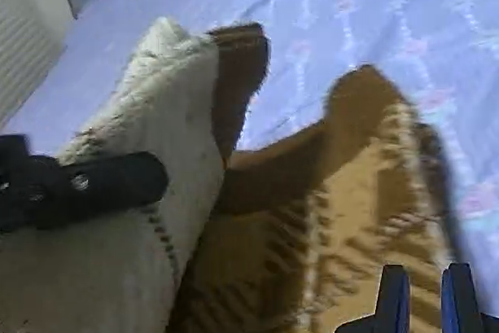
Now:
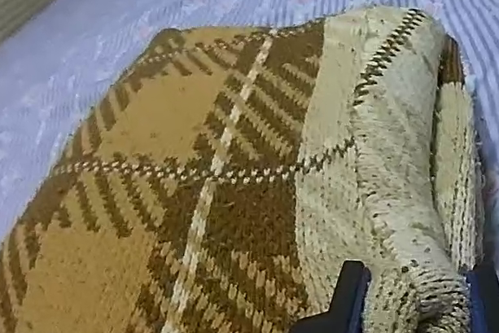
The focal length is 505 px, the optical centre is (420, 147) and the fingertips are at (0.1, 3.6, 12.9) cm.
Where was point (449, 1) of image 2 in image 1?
[431, 35]
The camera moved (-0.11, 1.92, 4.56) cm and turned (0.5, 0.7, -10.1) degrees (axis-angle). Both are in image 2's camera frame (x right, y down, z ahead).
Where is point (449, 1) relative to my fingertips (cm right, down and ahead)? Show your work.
Same point in image 1: (431, 35)
Lens distortion: small
Without the rotation = (431, 35) rotated by (-0.5, -0.7, 10.1) degrees = (444, 43)
Disparity in y = 43 - 1 = 42 px
Pixels from centre = 43 - 147 = -104 px
Depth = (focal length * move down - pixels from centre * move ahead) / disparity = (505 * 1.92 - (-104) * 4.56) / 42 = (969.6 - (-474.24)) / 42 = 1443.84 / 42 = 34.4 cm
Right of the camera: about 2.0 cm
Down from the camera: about -10.3 cm
Offset = (right, down, depth) - fingertips = (2.0, -10.3, 34.4) - (0.1, 3.6, 12.9) = (1.9, -13.9, 21.5) cm
Would the fingertips close on that exact spot? no
